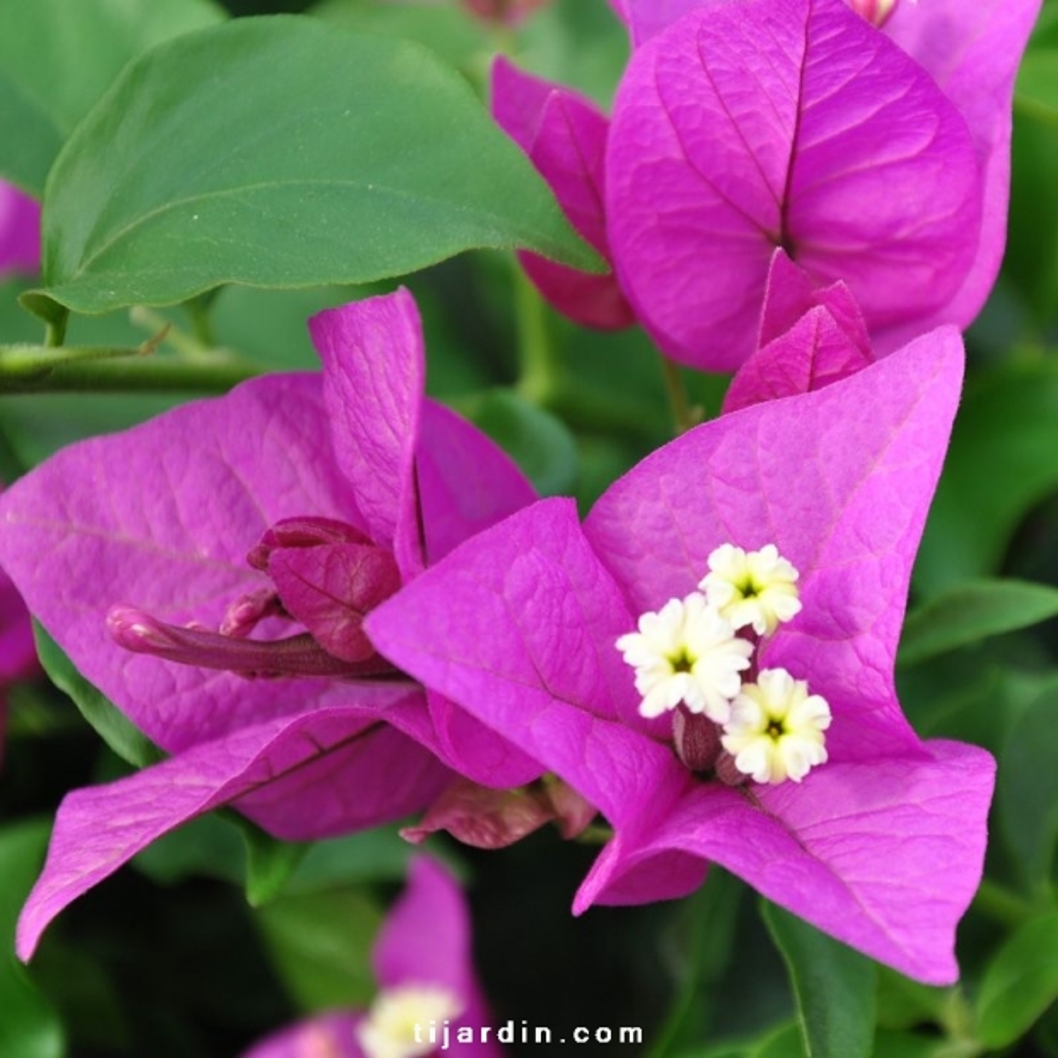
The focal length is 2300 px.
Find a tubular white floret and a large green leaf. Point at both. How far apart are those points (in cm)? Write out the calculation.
Tubular white floret: at (686, 659), depth ≈ 15.8 cm
Large green leaf: at (282, 171), depth ≈ 16.8 cm
Gap across the image ≈ 4.5 cm
Depth gap = 16.8 − 15.8 = 1.0 cm
Distance = √(gap across the image² + depth gap²) = √(4.5² + 1.0²) = 4.6 cm
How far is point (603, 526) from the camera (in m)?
0.167
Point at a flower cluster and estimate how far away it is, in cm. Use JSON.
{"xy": [715, 664], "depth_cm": 15.7}
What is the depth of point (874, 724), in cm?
16.0
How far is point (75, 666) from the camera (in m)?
0.175
